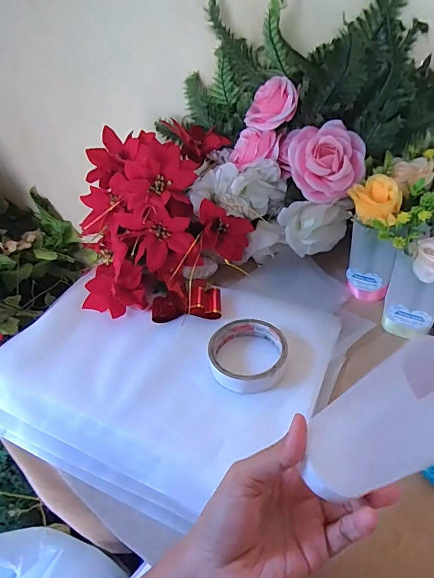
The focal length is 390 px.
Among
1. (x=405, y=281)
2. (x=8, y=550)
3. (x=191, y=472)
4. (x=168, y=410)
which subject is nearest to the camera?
(x=191, y=472)

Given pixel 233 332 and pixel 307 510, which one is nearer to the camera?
pixel 307 510

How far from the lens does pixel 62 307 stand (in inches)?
21.10

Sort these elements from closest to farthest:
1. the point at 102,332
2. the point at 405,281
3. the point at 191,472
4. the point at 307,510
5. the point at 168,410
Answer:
1. the point at 307,510
2. the point at 191,472
3. the point at 168,410
4. the point at 405,281
5. the point at 102,332

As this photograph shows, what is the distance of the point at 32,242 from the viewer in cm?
110.7

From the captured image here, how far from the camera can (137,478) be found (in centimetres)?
36.3

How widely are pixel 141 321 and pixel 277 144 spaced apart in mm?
302

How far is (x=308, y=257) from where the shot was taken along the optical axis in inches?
21.98

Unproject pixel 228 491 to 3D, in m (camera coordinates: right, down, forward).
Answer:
(0.007, 0.129, 0.249)

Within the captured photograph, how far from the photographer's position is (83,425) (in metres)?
0.407

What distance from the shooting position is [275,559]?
0.246 metres

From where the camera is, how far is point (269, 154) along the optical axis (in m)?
0.539

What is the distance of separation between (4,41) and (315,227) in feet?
2.970

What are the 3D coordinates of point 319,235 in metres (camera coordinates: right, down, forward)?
(0.133, -0.070, 0.512)

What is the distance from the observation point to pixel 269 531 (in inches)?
10.29

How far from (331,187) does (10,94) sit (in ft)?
3.055

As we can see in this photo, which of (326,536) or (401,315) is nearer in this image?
(326,536)

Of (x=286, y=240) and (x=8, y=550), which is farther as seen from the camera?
(x=8, y=550)

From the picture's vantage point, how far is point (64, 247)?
3.694 feet

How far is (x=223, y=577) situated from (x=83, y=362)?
0.299 metres

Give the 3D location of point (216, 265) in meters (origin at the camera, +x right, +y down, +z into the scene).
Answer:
(-0.001, -0.035, 0.577)

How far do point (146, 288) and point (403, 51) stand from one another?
1.329 ft

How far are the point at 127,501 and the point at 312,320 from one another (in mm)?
290
